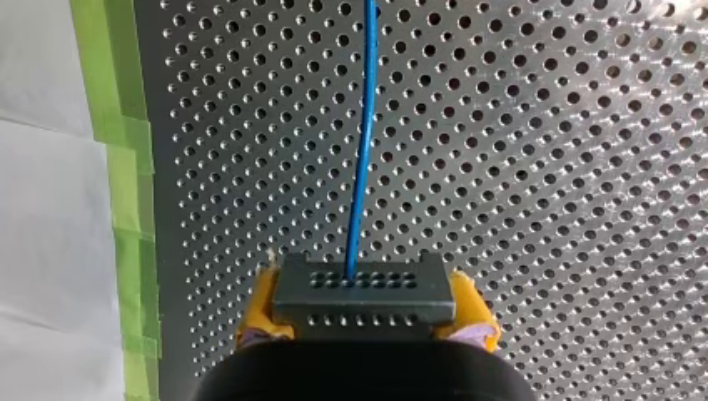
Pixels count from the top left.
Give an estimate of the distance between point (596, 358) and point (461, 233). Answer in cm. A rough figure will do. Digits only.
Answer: 17
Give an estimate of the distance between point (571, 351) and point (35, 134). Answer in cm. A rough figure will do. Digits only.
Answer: 50
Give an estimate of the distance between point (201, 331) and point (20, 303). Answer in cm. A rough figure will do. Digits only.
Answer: 21
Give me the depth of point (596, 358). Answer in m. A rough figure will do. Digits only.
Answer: 0.44
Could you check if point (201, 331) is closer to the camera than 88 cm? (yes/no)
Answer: yes
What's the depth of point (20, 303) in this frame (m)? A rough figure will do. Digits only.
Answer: 0.54
